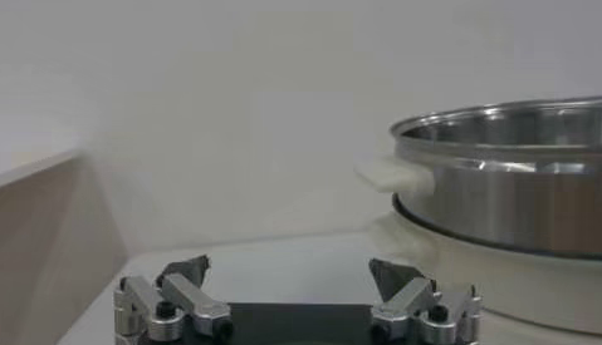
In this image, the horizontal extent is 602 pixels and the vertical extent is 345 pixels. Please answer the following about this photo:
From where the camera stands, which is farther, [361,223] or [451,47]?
[361,223]

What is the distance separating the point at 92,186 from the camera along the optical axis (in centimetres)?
72.2

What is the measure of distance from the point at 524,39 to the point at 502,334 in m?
0.521

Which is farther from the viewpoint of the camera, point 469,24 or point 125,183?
point 125,183

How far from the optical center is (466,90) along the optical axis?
69.2cm

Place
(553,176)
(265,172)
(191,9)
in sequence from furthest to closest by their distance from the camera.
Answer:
1. (265,172)
2. (191,9)
3. (553,176)

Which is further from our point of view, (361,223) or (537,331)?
(361,223)

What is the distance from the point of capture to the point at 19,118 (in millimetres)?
686

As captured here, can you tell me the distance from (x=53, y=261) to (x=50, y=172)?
7.03 inches

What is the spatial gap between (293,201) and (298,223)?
43mm

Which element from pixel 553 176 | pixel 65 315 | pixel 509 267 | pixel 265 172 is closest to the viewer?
pixel 553 176

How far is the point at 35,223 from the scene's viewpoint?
74.0 cm

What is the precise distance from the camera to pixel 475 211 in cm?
32.1

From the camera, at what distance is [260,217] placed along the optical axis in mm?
742

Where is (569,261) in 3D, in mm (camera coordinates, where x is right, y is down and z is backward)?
(177, 59, -284)

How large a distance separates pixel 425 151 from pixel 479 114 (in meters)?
0.171

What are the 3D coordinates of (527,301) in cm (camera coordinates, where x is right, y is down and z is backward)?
(16.3, 9.3, -31.0)

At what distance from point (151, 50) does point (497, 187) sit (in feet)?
1.865

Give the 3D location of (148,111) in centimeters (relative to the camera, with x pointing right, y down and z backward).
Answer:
(-26.0, -10.5, -68.8)

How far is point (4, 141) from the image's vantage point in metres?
0.697

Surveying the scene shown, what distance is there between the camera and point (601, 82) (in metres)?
0.682

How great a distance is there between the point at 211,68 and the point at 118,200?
293 mm

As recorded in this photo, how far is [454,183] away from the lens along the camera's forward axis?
32.9 centimetres
